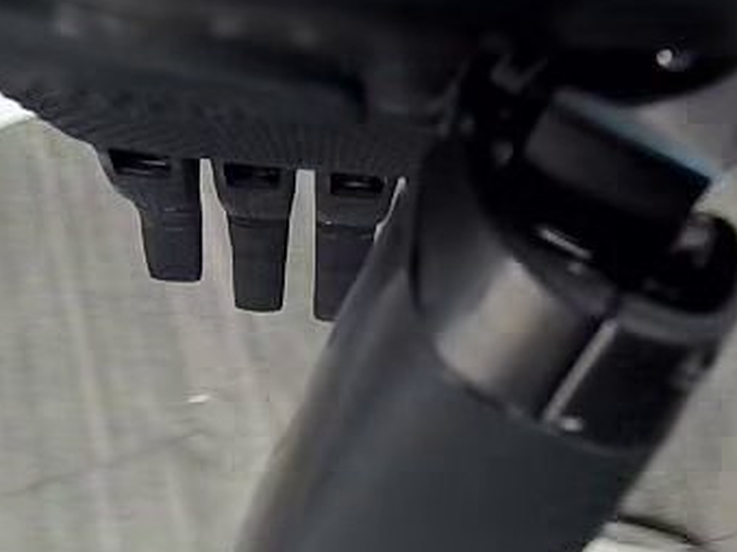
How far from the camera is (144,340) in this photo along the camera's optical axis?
2.162 feet

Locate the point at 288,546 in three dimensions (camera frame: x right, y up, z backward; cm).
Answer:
(-0.9, -3.1, -7.3)

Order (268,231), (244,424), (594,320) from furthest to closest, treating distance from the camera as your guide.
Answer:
(244,424) > (268,231) > (594,320)

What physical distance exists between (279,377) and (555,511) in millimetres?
582

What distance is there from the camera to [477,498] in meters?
0.06

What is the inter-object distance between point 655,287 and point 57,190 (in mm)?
752

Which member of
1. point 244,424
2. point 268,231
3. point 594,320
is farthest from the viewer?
point 244,424

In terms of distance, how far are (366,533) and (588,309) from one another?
0.111 ft

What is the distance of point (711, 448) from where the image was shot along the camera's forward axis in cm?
57.1

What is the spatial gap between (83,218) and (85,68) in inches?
27.62

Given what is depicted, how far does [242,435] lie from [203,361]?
0.08 metres

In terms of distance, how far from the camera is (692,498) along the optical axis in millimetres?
564

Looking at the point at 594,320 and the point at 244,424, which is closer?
the point at 594,320

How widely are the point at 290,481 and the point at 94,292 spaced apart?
66.7cm

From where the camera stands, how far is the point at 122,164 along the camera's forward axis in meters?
0.12

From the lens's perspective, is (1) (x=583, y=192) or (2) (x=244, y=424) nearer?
(1) (x=583, y=192)

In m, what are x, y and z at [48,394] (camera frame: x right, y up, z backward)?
(-0.326, -0.121, -0.666)

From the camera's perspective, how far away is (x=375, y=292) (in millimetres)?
60

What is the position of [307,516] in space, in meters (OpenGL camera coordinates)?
(-0.007, -0.026, -0.069)

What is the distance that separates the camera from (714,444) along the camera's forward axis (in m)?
0.57

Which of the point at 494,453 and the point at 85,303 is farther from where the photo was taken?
the point at 85,303

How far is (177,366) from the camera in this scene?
648 mm

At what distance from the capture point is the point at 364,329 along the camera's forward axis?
0.06m
